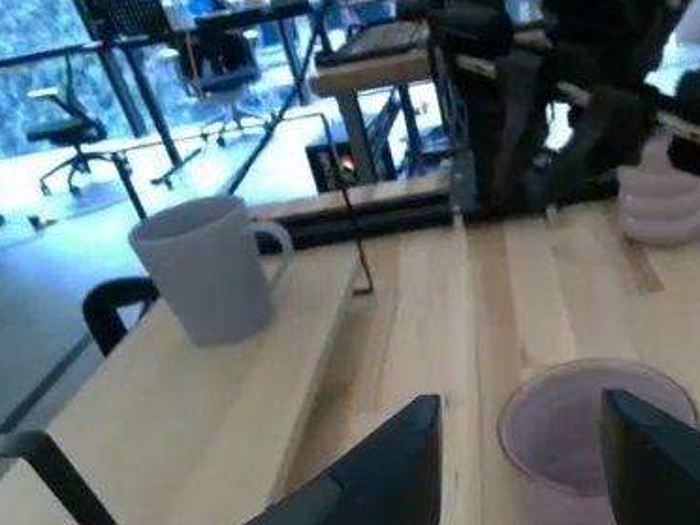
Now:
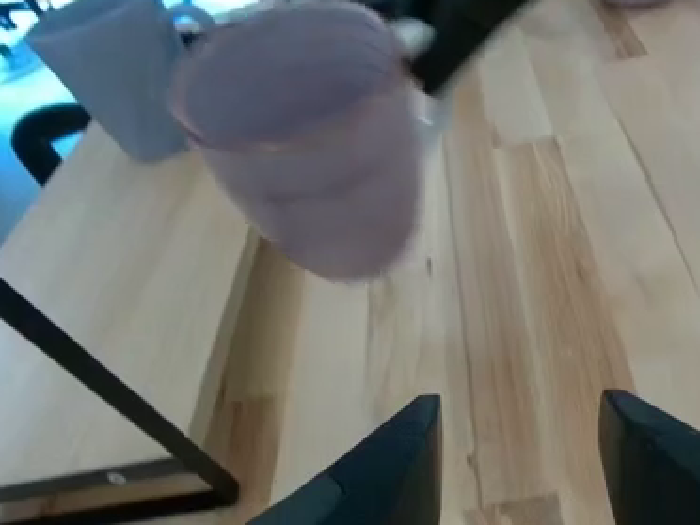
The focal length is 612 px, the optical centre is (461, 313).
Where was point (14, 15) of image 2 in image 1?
[91, 163]
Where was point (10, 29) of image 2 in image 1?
[85, 173]
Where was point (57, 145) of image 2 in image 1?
[122, 312]
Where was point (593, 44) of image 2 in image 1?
[617, 276]
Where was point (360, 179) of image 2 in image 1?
hidden
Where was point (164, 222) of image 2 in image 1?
[216, 410]
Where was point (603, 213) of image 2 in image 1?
hidden
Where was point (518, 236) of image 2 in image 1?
hidden
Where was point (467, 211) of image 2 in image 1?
[495, 427]
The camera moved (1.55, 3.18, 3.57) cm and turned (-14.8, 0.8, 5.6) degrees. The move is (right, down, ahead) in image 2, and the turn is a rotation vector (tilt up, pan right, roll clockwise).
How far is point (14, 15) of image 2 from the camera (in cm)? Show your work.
In image 1: (91, 163)
Lens distortion: too large to triangulate
Estimated depth ~ 353.0 cm
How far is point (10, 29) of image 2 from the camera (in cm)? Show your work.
In image 1: (85, 173)
Lens distortion: small
Corrected for the turn = (85, 173) rotated by (14.8, -0.8, -5.6) degrees = (16, 34)
Shift in x = 16 - 10 = 6 px, too small to triangulate
Estimated depth ~ 353.9 cm
